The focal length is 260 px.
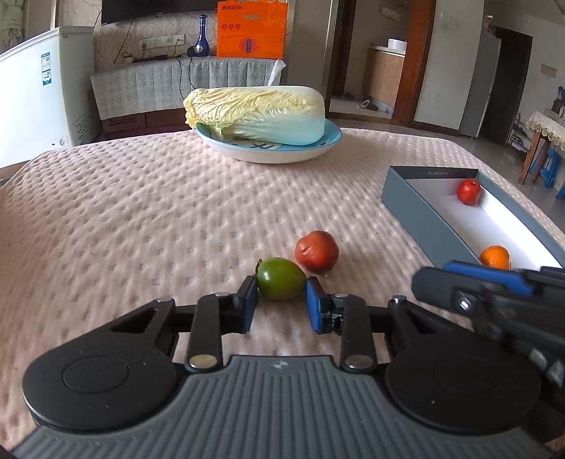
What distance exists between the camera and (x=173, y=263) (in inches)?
7.21

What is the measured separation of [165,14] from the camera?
50.92 inches

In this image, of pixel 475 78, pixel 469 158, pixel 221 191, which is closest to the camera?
pixel 221 191

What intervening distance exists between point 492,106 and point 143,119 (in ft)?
13.50

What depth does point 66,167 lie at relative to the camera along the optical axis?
11.01 inches

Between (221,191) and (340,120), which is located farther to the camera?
(340,120)

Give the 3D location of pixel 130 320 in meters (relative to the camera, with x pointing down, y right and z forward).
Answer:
(0.035, -0.053, 0.077)

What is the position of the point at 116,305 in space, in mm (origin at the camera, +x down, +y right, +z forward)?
(56, -111, 146)

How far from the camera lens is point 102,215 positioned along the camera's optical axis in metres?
0.21

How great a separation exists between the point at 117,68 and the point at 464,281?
73.26 inches

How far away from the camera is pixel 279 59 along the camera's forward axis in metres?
1.38

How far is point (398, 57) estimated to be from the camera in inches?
92.58

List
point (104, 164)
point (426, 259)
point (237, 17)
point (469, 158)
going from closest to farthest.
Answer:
point (426, 259) < point (104, 164) < point (469, 158) < point (237, 17)

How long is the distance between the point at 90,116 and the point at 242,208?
5.968 feet

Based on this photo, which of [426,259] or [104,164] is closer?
[426,259]

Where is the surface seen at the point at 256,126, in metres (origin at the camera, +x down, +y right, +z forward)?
(-0.122, -0.033, 0.322)

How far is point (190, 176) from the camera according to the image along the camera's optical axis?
0.28 m

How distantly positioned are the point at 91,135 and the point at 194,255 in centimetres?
183.4

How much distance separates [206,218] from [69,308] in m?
0.14

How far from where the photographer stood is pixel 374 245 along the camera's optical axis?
217mm

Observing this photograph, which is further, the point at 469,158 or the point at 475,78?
the point at 475,78

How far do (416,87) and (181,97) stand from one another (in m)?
2.12

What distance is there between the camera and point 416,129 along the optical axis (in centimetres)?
239.7
